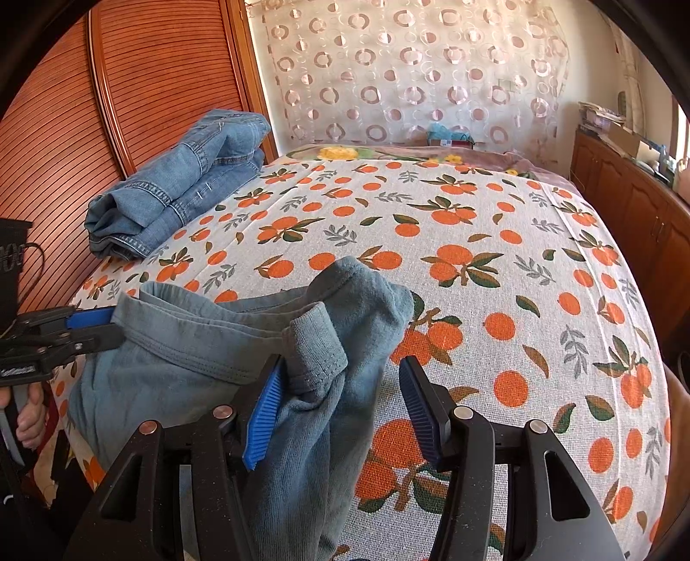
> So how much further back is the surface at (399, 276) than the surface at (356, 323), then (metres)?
Something like 0.058 m.
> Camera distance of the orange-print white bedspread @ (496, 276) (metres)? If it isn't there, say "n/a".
I'd estimate 0.185 m.
